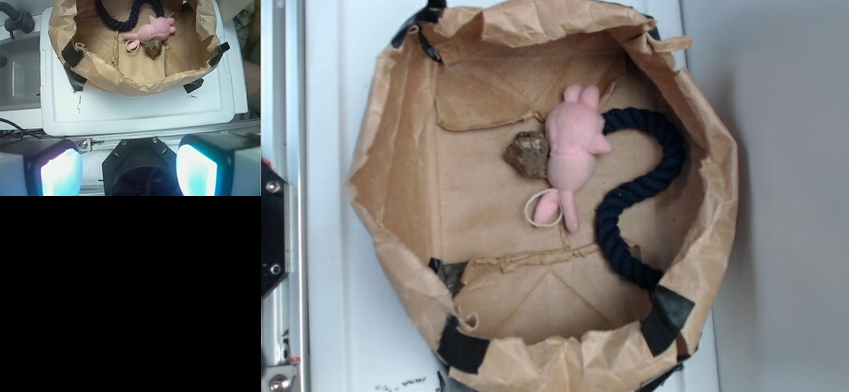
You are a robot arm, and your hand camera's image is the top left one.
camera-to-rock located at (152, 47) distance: 26 centimetres
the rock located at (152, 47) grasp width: 3 centimetres
